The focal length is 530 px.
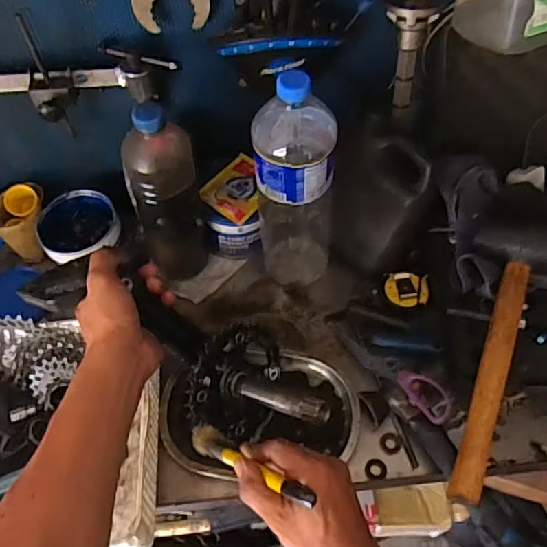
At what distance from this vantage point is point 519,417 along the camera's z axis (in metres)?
0.61

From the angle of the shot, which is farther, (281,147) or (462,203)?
(462,203)

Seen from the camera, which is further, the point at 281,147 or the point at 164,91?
the point at 164,91

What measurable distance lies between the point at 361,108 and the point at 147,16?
255mm

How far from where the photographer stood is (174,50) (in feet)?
1.90

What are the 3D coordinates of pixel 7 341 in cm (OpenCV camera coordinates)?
(-30.7, 7.9, 61.6)

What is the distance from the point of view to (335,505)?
1.415ft

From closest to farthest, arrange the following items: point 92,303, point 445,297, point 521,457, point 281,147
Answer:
1. point 92,303
2. point 281,147
3. point 521,457
4. point 445,297

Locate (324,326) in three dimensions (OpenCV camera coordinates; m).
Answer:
(0.065, 0.069, 0.688)

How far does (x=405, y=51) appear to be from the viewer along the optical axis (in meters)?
0.57

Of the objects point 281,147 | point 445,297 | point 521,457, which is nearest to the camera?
point 281,147

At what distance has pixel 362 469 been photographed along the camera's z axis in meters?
0.59

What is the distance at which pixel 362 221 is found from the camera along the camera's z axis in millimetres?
666

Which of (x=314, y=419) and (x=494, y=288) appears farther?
(x=494, y=288)

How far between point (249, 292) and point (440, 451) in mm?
309

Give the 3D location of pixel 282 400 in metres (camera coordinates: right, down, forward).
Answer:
(0.009, 0.125, 0.525)

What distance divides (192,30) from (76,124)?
0.19 meters

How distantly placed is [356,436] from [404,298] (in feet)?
0.61

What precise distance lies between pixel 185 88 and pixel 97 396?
0.38 m

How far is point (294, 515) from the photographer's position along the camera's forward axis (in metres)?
0.44

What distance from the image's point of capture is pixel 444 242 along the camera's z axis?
27.25 inches

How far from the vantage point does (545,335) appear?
0.60 meters

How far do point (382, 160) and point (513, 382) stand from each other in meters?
0.28
